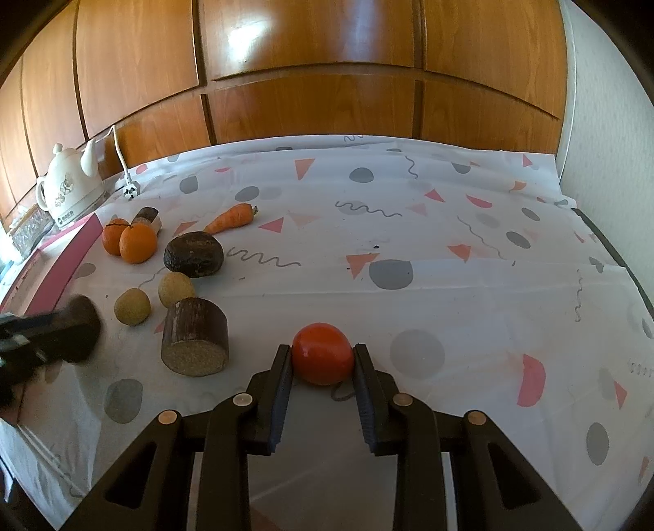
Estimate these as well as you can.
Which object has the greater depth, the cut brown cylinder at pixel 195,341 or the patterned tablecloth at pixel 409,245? It would be the patterned tablecloth.
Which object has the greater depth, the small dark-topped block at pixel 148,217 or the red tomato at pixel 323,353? It would be the small dark-topped block.
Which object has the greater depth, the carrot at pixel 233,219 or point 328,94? It would be point 328,94.
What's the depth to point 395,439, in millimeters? Looks like 63 mm.
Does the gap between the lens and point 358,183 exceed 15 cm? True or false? True
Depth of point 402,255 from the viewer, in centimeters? It's 18 cm away.
